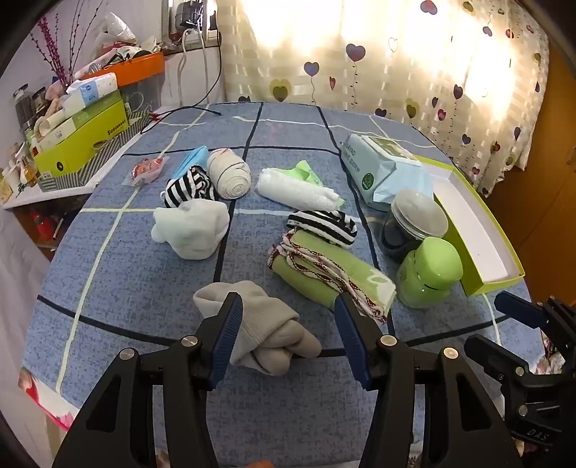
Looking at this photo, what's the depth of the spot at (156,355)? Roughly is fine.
Maybe 68 millimetres.

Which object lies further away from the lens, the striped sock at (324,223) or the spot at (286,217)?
The spot at (286,217), it's more distant.

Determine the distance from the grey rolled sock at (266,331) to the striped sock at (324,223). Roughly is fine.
It's about 107 millimetres.

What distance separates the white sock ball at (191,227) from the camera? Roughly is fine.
It's 193 millimetres away.

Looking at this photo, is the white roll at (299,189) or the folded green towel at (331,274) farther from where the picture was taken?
I'd go with the white roll.

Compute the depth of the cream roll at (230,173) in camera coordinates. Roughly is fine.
Its depth is about 247 millimetres.

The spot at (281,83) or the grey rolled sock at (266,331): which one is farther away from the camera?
The spot at (281,83) is deeper.

